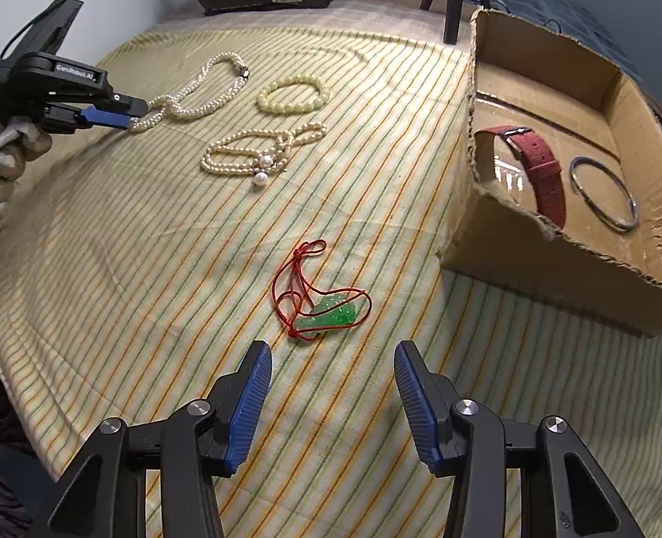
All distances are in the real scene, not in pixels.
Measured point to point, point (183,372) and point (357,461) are 9.6 centimeters apart.
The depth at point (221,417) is 7.1 centimeters.
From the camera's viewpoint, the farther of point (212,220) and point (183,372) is point (212,220).
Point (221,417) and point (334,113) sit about 20.8 centimeters from each other.
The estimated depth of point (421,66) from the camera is 23.5 centimeters.
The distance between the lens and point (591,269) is 9.3 centimeters.
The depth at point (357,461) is 11.9 centimeters.
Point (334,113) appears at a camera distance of 20.9 centimeters.
